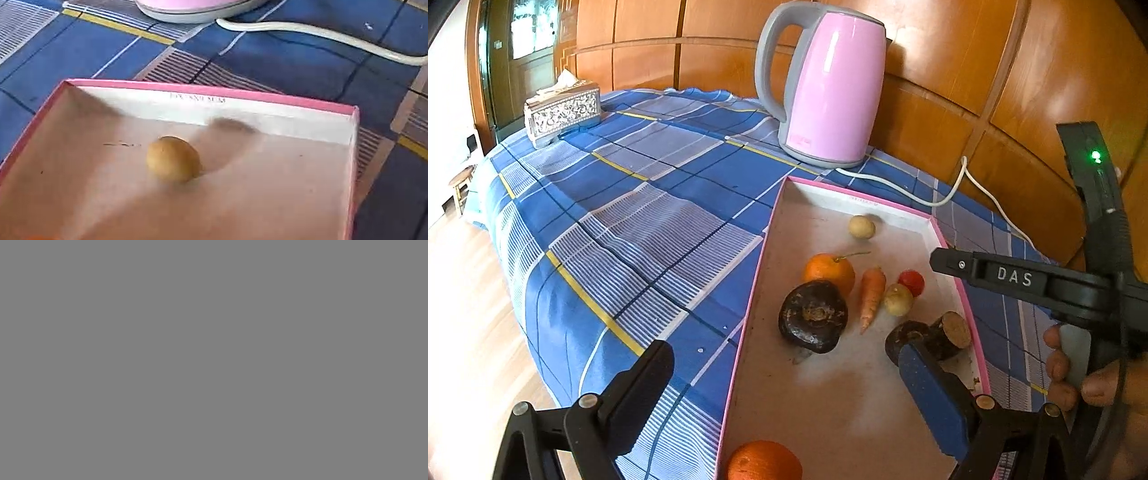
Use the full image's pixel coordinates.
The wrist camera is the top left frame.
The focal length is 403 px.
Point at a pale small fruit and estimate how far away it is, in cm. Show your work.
Position in the image: (173, 159)
Edge pixels: (146, 159), (200, 159)
Size in the image = 200 - 146 = 54 px
True size: about 2.8 cm
Depth = focal length * true size / size in the image = 403 * 2.8 / 54 = 20.9 cm
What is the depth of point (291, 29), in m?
0.278
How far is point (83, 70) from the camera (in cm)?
30.4
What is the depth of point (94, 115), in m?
0.256
